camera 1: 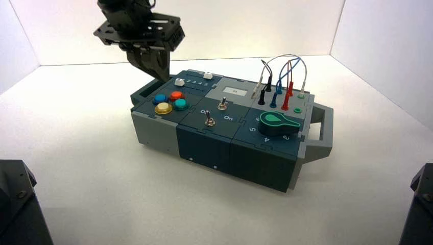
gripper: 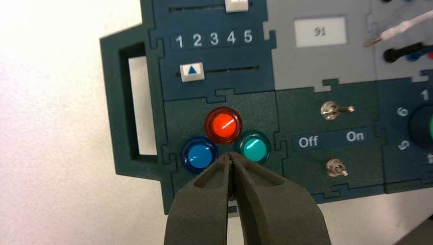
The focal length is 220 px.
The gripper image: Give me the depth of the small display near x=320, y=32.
20.6 centimeters
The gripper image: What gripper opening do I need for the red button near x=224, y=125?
3.3 centimeters
